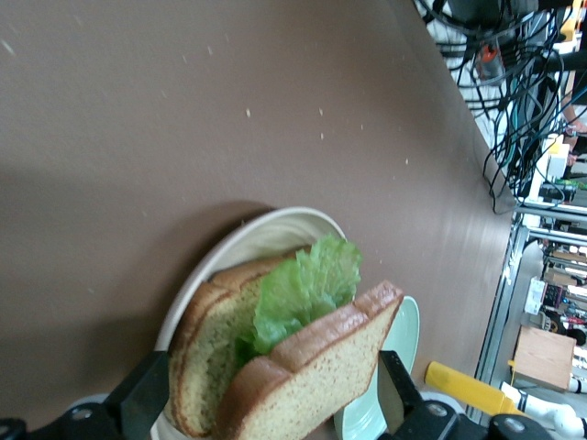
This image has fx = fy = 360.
Relative to the gripper, how far over to the left or right is the slice at (288,390) in m?
0.006 meters right
Is the slice at (288,390) higher or lower than the gripper's aim point in the wrist camera, and by what distance in m?
0.019 meters down
